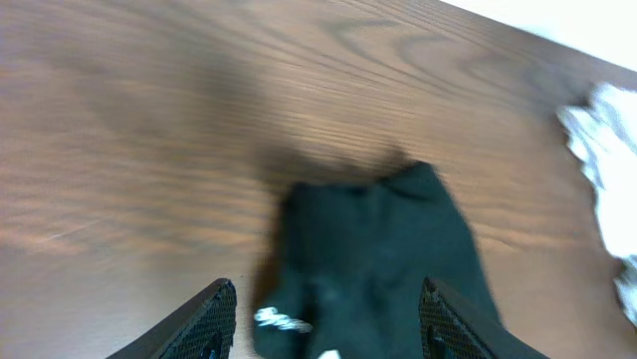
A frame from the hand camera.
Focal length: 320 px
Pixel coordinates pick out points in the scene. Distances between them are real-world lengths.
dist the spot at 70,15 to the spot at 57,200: 156 mm
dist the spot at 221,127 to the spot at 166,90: 55 mm
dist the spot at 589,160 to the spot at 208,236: 537 mm
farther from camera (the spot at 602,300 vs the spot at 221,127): the spot at 602,300
